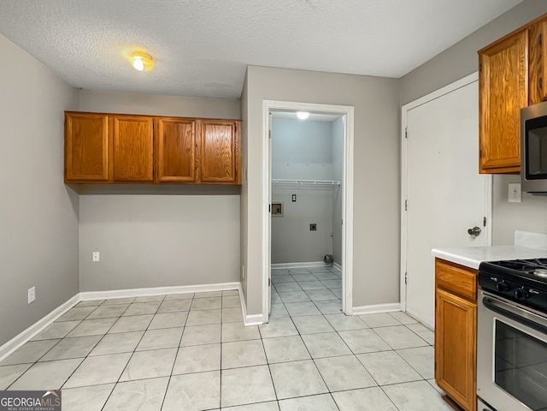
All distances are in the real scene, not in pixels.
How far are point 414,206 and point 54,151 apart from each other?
3762 millimetres

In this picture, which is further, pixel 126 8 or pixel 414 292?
pixel 414 292

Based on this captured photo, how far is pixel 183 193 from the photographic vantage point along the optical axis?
137 inches

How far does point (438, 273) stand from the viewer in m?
1.67

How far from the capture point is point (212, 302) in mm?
3197

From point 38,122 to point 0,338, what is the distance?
188 centimetres

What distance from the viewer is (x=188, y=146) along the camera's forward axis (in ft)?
10.4

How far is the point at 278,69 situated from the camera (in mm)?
2648

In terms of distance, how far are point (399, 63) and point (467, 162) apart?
46.0 inches

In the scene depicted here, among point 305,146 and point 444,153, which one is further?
point 305,146

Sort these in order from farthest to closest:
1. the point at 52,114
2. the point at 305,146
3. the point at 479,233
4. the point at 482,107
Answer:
the point at 305,146
the point at 52,114
the point at 479,233
the point at 482,107

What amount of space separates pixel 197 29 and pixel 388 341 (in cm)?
300

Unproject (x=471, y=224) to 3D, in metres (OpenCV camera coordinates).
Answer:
(1.59, 0.15, 2.13)

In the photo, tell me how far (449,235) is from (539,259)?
934 mm

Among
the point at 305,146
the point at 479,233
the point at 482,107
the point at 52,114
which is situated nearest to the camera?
the point at 482,107

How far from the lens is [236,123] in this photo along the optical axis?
326 cm

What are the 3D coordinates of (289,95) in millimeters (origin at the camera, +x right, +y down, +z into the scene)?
(158, -1101, 2668)

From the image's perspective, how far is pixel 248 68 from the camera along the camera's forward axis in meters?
2.61

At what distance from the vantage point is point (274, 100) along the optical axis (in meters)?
2.63

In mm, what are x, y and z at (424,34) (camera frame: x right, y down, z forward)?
(1203, -1360, 2123)

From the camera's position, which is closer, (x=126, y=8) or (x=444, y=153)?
(x=126, y=8)

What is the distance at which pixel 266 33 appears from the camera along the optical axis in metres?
2.10

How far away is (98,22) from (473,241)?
3.32 meters
